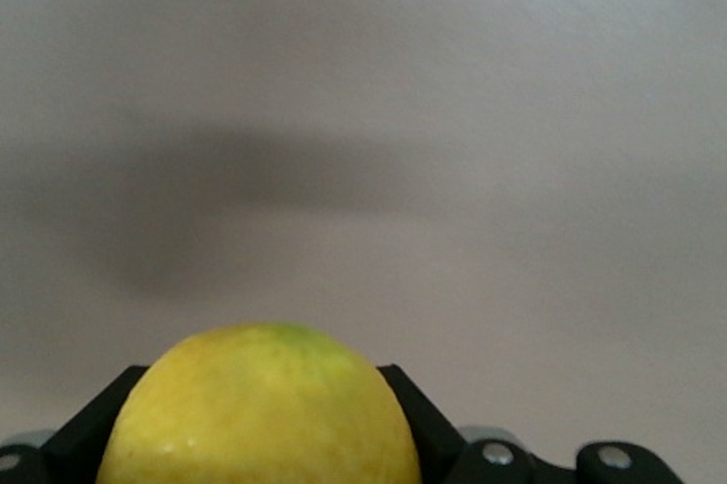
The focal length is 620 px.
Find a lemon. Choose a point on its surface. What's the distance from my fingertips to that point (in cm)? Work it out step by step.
Where the fingertips would meet: at (266, 379), depth ≈ 16.4 cm
Lemon: at (259, 430), depth ≈ 10.4 cm
Ahead = object depth - fingertip depth = 10.4 - 16.4 = -6.0 cm
Right of the fingertips ≈ 0.3 cm
Down from the fingertips ≈ -1.3 cm
Straight-line distance = √(ahead² + right² + down²) = √((-6.0)² + 0.3² + (-1.3)²) = 6.1 cm
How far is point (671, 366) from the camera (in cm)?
28.3
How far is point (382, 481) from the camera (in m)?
0.10
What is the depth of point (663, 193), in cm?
25.8
